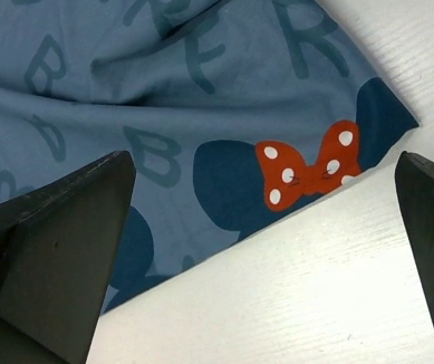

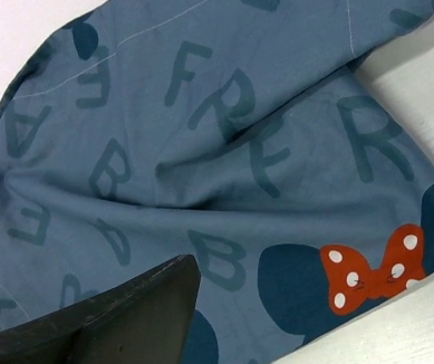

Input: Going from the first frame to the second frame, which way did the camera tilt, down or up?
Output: up
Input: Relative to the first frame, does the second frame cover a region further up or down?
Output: up
